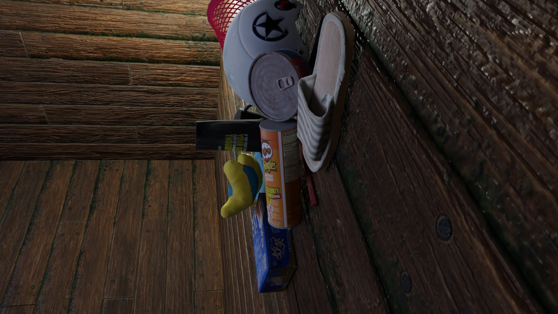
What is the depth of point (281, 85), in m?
0.728
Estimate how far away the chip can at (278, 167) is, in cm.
80.4
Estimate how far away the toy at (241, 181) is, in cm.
102.1
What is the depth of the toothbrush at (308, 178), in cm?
80.7
